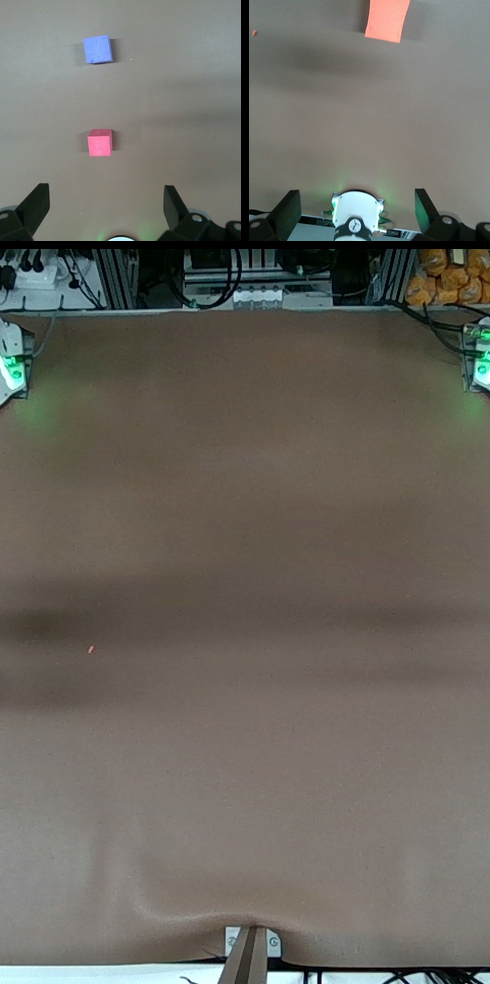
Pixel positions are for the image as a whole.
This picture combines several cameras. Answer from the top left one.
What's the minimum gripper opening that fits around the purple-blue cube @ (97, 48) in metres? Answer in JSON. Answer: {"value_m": 0.065}
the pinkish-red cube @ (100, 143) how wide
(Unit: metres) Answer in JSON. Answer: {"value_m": 0.066}
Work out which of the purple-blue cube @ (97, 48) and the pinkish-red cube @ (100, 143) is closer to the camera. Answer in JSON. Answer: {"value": "purple-blue cube"}
